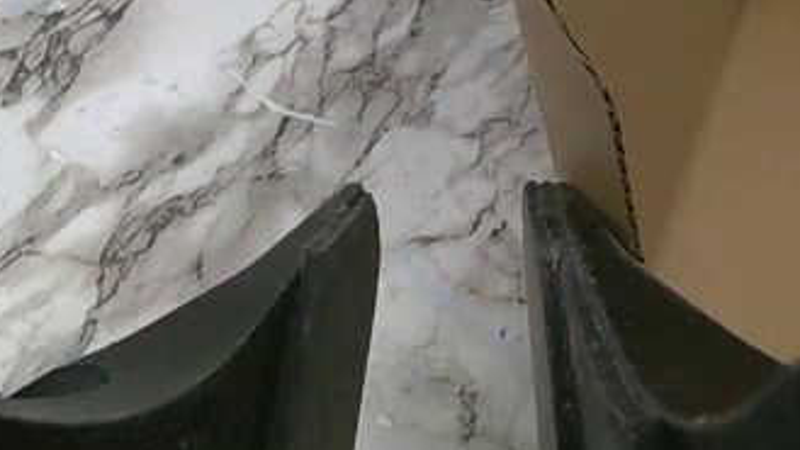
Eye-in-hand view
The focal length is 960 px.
For the part of the box at <740, 47> to be kept by the crop, which half of the frame should be trimmed off, right or left? Answer: left
Would the box at <740, 47> be cut away before the middle if you cropped the photo bit by bit from its left side? Answer: no
